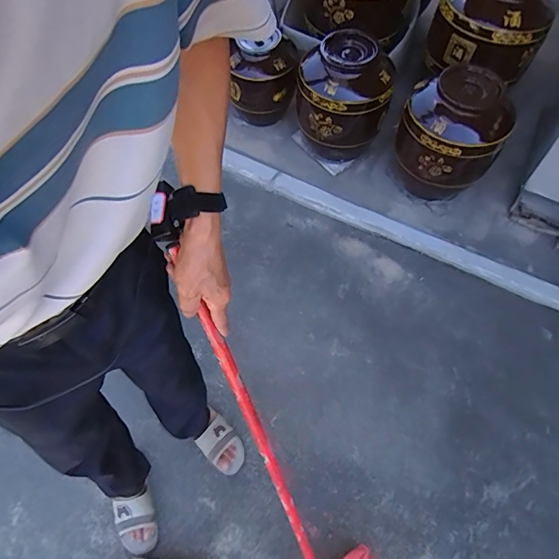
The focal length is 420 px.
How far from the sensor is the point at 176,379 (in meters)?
0.805

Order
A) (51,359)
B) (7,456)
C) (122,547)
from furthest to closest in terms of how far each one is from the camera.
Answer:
(7,456), (122,547), (51,359)

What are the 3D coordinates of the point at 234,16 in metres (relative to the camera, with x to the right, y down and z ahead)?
(-0.038, -0.219, 0.349)

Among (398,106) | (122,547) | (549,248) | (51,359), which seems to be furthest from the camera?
(398,106)

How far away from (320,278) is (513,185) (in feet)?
2.945

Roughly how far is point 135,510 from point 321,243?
1017mm

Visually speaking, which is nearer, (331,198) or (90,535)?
(90,535)

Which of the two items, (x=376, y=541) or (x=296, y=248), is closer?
(x=376, y=541)

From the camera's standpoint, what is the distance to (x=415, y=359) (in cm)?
134.7

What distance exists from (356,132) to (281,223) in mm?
445

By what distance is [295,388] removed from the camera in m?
1.292

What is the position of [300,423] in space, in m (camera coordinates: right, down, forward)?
(0.061, 0.424, 1.236)

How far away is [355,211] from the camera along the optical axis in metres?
1.603

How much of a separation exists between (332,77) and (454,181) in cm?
54.9

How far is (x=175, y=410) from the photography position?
0.938m

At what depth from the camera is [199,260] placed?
19.17 inches

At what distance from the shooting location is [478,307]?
1.421m

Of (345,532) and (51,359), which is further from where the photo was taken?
(345,532)

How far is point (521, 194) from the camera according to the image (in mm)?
1627

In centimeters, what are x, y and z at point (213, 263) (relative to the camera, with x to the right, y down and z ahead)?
(-7.9, -1.9, 50.1)

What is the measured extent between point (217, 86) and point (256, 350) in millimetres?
996

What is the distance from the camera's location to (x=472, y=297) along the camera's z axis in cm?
144.3

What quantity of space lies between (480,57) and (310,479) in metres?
1.583
